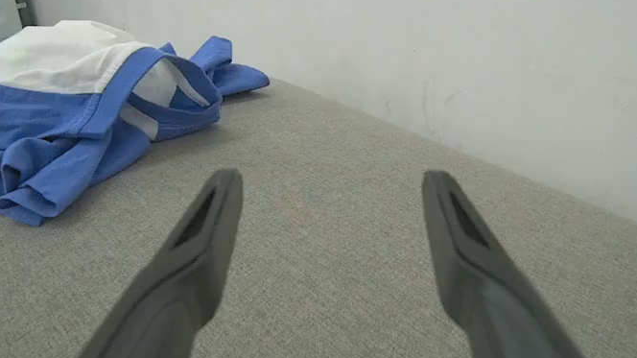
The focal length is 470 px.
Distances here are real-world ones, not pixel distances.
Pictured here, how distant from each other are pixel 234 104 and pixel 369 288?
0.947 feet

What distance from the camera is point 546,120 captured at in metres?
0.496

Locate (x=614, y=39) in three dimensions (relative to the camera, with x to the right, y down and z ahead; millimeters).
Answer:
(273, -128, 418)

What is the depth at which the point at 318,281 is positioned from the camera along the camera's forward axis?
27.8cm

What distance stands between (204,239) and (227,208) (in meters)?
0.011

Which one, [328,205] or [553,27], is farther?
[553,27]

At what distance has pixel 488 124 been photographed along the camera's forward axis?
0.547 m

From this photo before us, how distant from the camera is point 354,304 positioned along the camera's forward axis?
265 millimetres

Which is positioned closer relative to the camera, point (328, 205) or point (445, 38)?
point (328, 205)

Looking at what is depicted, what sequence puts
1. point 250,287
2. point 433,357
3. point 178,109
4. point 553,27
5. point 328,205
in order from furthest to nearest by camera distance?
point 553,27 → point 178,109 → point 328,205 → point 250,287 → point 433,357

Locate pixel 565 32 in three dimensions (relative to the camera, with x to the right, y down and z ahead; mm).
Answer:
(241, -143, 445)

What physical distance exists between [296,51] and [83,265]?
1.680ft

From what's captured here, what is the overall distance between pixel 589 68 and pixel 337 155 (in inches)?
10.40

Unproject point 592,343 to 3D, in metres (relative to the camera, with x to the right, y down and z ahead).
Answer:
(0.140, 0.084, 0.250)

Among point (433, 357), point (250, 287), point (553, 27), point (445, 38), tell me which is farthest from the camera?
point (445, 38)

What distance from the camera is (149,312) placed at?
0.255 ft

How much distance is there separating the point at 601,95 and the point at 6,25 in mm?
1622

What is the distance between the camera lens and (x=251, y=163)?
0.388 m

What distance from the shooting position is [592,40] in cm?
43.1

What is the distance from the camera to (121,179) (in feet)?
1.194

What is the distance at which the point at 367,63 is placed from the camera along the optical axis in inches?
25.09

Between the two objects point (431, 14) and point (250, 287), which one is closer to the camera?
point (250, 287)

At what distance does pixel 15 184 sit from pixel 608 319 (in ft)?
1.229
